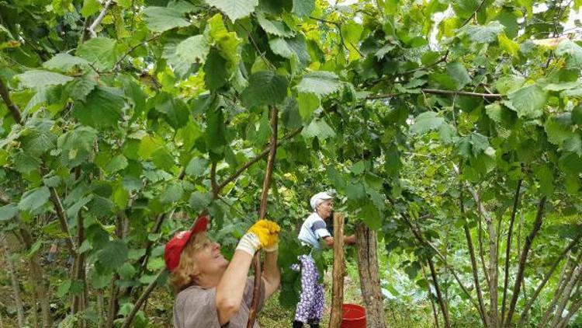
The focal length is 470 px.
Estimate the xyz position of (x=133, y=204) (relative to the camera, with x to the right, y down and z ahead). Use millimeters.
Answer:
(-698, 180, 2074)

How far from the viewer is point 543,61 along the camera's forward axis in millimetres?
1976

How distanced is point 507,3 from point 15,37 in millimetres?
1784

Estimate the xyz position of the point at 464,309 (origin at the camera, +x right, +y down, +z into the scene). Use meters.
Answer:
(2.26, 1.90, 6.12)

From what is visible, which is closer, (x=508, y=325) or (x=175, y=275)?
(x=175, y=275)

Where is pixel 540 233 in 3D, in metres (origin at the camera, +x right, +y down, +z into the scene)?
(2.03, 0.57, 3.82)

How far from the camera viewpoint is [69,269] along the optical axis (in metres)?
4.92

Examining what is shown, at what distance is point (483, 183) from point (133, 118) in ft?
9.45

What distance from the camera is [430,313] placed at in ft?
21.2

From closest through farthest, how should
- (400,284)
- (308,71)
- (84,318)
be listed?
1. (308,71)
2. (84,318)
3. (400,284)

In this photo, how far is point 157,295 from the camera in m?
5.62

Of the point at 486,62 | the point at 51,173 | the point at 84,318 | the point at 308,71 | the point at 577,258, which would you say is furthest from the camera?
the point at 577,258

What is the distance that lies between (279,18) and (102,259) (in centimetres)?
112

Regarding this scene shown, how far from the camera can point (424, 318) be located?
6289 mm

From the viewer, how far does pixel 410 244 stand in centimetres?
345

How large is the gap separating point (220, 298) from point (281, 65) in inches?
37.4

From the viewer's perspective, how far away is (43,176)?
198cm

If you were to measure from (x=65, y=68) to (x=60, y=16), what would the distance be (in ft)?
5.41

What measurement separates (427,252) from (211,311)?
219 centimetres

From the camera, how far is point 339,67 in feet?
5.84

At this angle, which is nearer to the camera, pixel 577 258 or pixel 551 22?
pixel 551 22

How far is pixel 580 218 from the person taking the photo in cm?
319

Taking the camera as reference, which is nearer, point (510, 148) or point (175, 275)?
point (510, 148)
